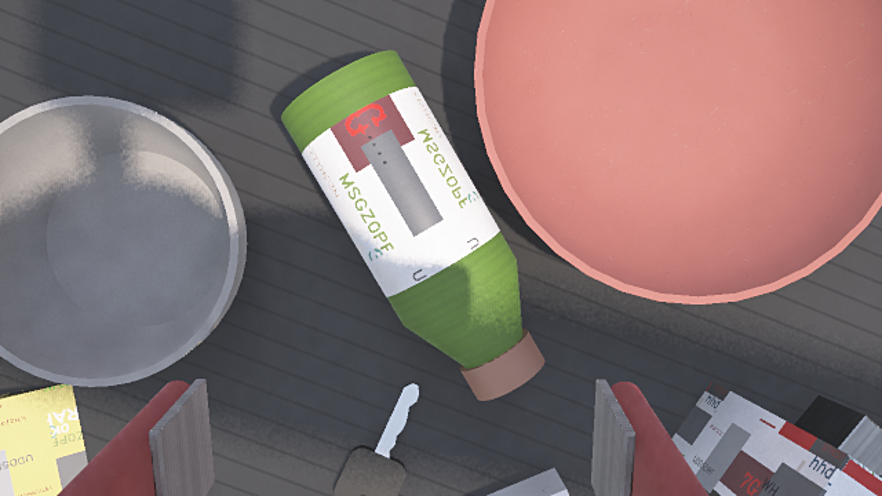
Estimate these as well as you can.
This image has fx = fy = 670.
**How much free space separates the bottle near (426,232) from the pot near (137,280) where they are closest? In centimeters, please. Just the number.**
2.7

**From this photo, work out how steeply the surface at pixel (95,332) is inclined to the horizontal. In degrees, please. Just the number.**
56

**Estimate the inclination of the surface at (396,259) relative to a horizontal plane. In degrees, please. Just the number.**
33

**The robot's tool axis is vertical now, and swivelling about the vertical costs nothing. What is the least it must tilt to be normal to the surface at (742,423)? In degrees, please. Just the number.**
90

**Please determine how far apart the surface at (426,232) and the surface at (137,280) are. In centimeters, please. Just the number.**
12.7

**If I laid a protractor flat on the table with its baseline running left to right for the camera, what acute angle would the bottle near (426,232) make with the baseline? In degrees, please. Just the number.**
60

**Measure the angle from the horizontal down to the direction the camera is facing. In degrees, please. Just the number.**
87

